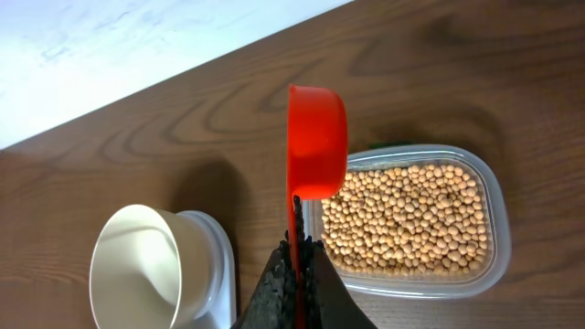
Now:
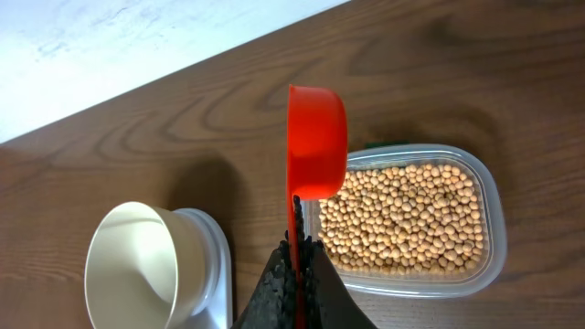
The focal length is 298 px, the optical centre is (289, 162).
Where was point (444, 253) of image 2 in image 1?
[448, 254]
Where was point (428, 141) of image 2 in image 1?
[430, 141]
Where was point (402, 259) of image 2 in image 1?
[406, 259]
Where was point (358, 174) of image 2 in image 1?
[361, 174]
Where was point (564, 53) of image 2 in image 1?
[567, 52]
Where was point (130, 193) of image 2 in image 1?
[134, 195]
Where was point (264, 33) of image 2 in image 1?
[265, 35]
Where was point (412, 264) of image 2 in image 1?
[416, 265]
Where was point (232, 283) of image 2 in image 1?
[236, 285]
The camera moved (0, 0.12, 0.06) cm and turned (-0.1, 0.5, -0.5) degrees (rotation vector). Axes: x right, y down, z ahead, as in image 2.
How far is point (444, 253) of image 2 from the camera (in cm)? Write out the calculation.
Same point in image 1: (448, 254)
Lens distortion: small
Corrected for the turn = (448, 254) rotated by (0.1, -0.5, 0.5) degrees = (444, 254)
Disparity in y = 254 - 253 = 1 px, too small to triangulate
Depth ≈ 23.4 cm
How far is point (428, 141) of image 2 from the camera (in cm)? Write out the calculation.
Same point in image 1: (430, 141)
Lens distortion: small
Corrected for the turn = (430, 141) rotated by (0.1, -0.5, 0.5) degrees = (427, 142)
Disparity in x = 427 - 428 = -1 px, too small to triangulate
Depth ≈ 30.6 cm
